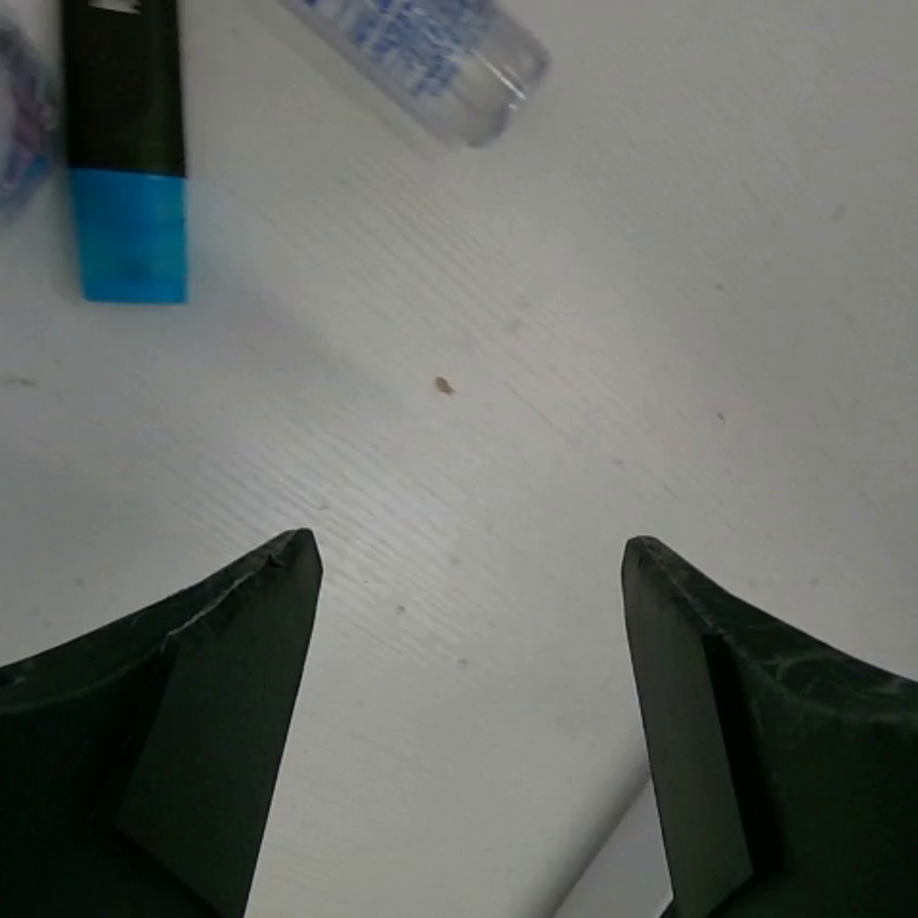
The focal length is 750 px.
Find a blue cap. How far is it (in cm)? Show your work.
Location: (129, 211)
Endpoints: (129, 173), (129, 301)
Apparent size = 301 − 173 = 128 px
Actual size ≈ 3.1 cm
Distance = focal length × actual size / apparent size = 750 × 3.1 / 128 = 18.2 cm
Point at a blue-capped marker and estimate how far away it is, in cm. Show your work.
Location: (119, 43)
Endpoints: (67, 154), (184, 149)
Apparent size = √((184 − 67)² + (154 − 149)²) = 117 px
Actual size ≈ 2.7 cm
Distance = focal length × actual size / apparent size = 750 × 2.7 / 117 = 17.3 cm
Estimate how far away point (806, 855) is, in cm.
6.6
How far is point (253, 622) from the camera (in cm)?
11.4
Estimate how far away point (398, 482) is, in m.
0.25
